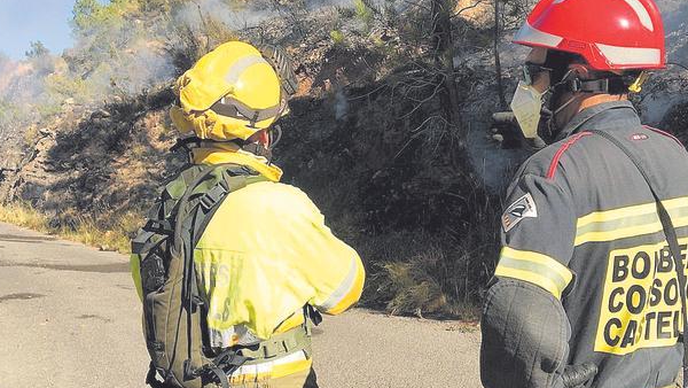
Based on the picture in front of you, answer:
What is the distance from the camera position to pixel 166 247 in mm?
1950

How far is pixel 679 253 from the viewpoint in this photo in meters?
1.44

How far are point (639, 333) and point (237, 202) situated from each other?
42.1 inches

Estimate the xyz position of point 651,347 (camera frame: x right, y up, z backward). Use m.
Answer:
(0.70, -0.35, -1.47)

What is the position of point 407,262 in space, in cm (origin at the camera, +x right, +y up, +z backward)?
(79, -84, -811)

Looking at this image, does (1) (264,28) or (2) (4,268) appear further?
(1) (264,28)

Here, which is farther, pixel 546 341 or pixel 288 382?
pixel 288 382

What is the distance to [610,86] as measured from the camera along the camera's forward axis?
5.00 feet

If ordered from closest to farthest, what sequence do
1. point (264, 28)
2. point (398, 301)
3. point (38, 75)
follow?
point (398, 301) < point (264, 28) < point (38, 75)

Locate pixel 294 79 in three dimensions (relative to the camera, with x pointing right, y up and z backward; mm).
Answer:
(-174, 402, -2303)

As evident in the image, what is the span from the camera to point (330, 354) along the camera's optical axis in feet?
19.0

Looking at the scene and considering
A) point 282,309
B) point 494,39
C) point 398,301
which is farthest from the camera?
point 494,39

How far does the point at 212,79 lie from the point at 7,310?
6.44 m

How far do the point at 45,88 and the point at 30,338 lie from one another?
2673 centimetres

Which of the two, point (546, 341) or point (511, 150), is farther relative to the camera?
point (511, 150)

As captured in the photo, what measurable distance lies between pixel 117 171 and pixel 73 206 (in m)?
1.50

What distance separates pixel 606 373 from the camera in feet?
4.69

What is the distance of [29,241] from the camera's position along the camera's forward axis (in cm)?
1331

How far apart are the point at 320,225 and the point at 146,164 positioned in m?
15.1

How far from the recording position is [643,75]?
157cm

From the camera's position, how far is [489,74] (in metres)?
10.6

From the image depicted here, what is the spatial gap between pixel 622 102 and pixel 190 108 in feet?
3.97

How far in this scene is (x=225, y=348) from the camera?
1.92m
